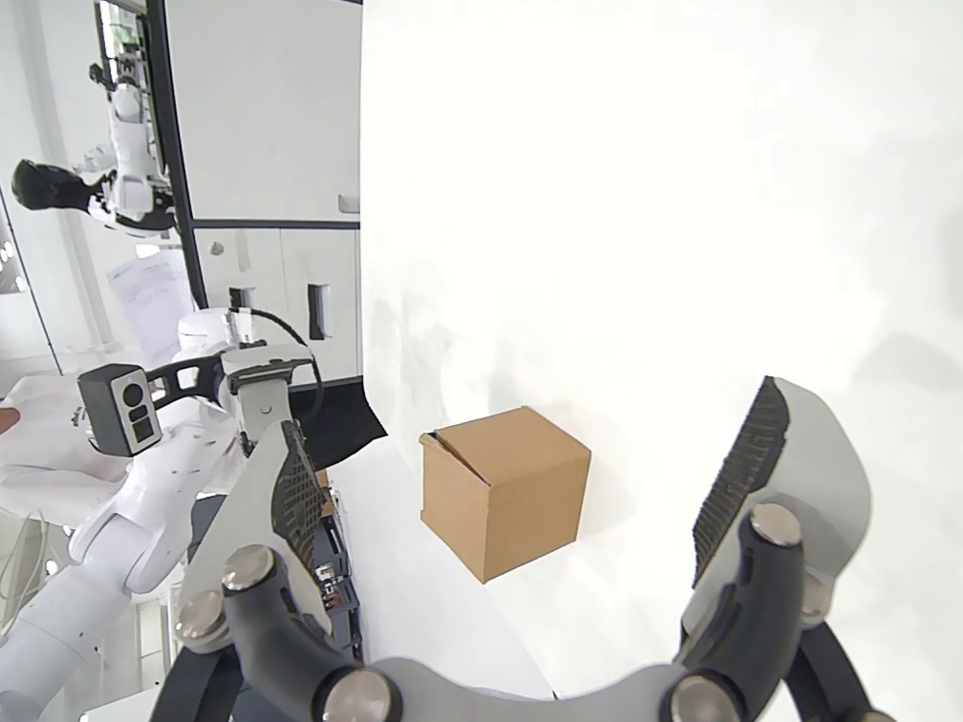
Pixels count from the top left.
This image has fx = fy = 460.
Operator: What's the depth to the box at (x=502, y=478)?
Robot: 27 centimeters from the camera.
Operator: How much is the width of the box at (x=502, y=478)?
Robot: Looks like 13 centimeters.
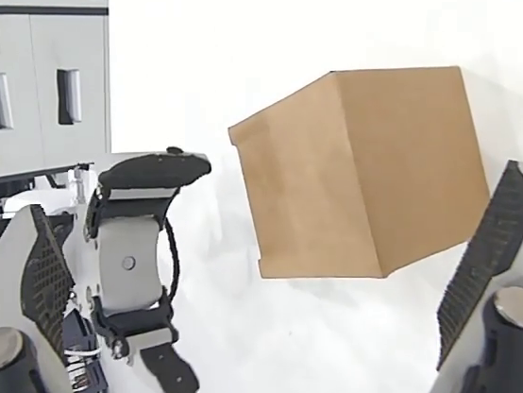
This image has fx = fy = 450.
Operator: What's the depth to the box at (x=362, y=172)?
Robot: 17 centimeters from the camera.
